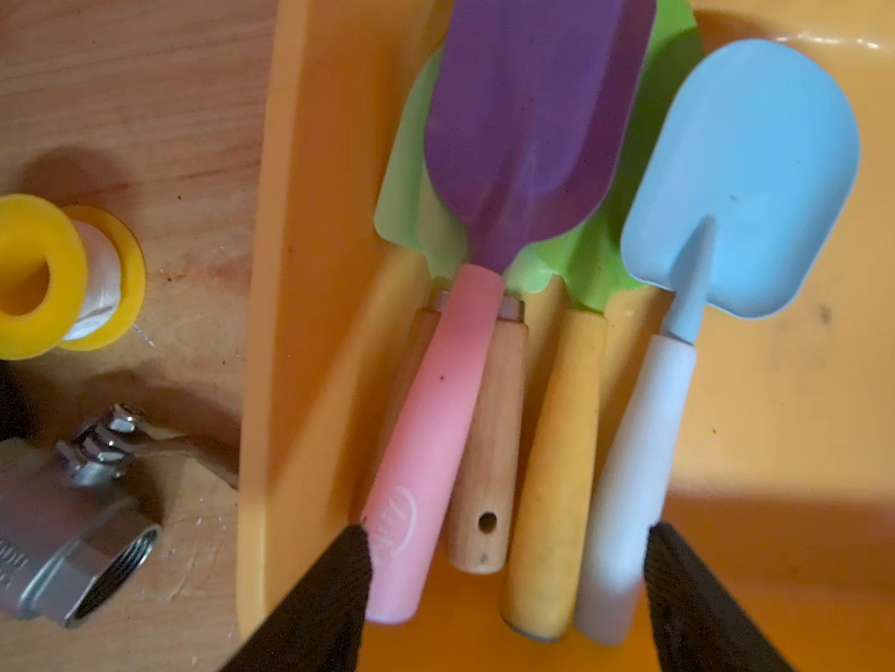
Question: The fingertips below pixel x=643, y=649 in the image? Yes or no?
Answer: no

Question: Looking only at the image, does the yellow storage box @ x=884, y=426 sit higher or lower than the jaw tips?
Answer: higher

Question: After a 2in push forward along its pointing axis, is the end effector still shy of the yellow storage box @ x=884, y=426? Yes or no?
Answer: yes

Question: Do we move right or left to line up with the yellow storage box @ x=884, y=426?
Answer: right

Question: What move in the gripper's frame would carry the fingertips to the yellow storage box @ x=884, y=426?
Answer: right: 5.9in; down: 1.3in; forward: 2.8in

